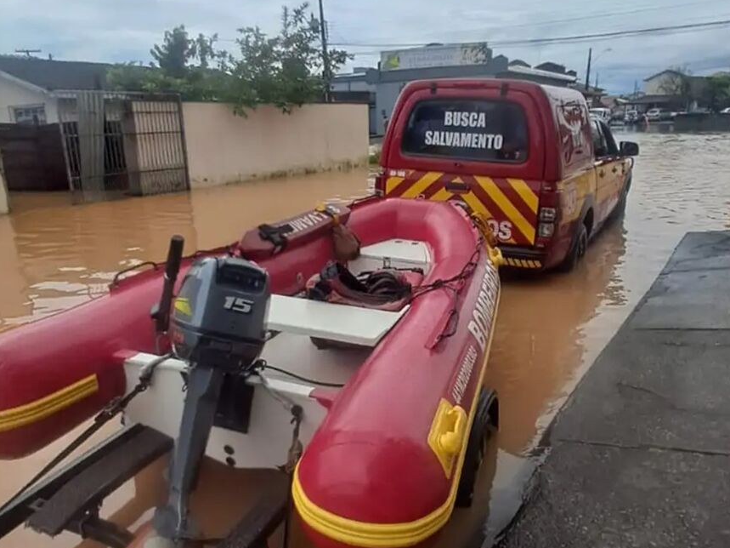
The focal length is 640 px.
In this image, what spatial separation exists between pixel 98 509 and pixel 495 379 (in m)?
2.58

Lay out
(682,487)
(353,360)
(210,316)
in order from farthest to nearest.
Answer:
1. (353,360)
2. (682,487)
3. (210,316)

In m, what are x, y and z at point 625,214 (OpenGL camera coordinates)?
(3.98, 0.91, -9.81)

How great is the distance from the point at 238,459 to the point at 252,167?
1379cm

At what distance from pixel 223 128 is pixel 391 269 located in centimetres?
1170

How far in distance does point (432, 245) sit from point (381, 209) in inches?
28.8

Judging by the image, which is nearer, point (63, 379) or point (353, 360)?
point (63, 379)

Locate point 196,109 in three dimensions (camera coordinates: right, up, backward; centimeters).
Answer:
(-376, 367, -1414)

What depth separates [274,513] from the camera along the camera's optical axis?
6.79 feet

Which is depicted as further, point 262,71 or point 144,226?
point 262,71

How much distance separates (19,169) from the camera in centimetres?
1380

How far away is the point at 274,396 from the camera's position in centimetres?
226

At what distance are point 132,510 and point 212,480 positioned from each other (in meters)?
0.36

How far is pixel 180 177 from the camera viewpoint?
13810 millimetres

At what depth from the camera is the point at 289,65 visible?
16314mm

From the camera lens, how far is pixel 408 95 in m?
5.92

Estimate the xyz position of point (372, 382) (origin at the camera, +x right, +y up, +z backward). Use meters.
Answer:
(0.02, -0.36, -2.10)

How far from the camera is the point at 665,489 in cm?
261

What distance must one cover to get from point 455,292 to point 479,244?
114 centimetres

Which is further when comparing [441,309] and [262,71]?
[262,71]

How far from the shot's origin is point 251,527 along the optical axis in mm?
2000

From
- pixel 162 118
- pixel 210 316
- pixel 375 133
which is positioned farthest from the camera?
pixel 375 133

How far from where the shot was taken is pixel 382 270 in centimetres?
398
